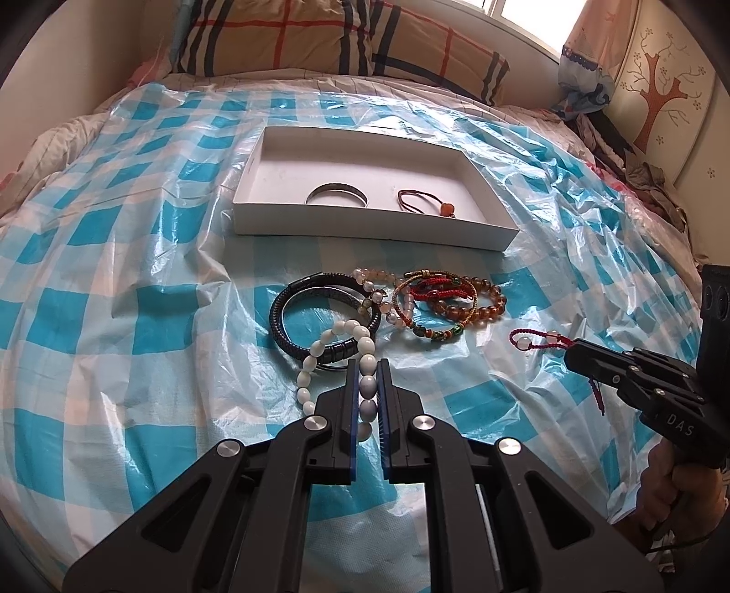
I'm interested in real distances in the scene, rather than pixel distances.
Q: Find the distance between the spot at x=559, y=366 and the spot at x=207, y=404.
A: 10.9 inches
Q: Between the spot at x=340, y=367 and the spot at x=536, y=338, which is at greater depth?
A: the spot at x=536, y=338
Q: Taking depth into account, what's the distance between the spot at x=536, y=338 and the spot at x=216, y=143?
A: 19.1 inches
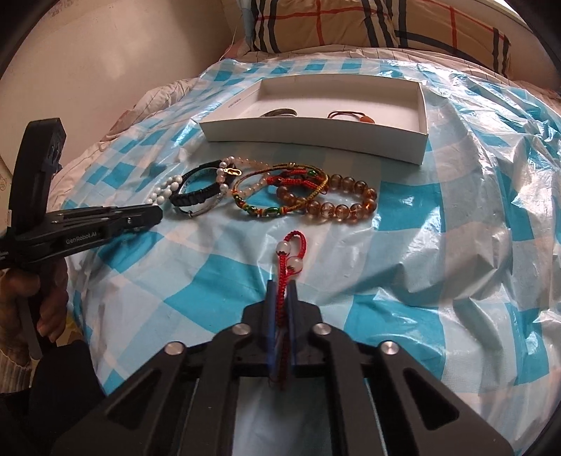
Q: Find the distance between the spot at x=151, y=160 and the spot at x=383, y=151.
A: 13.1 inches
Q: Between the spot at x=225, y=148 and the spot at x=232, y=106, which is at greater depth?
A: the spot at x=232, y=106
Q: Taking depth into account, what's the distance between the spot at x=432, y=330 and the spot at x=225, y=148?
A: 10.9 inches
